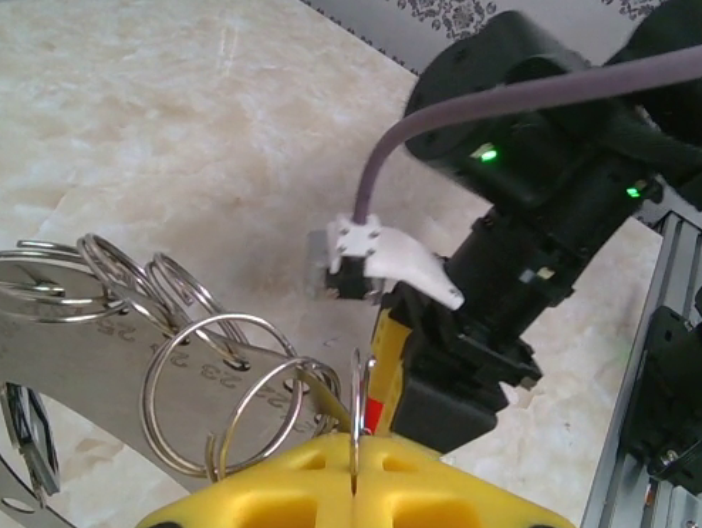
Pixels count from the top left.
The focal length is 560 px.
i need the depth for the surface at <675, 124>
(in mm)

228 mm

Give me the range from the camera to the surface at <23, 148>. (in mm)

446 mm

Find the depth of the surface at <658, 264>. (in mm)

642 mm

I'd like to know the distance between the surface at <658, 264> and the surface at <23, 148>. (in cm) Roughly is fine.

66 cm

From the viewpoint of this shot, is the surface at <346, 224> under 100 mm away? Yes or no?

No

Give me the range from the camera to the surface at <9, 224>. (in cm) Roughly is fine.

40 cm

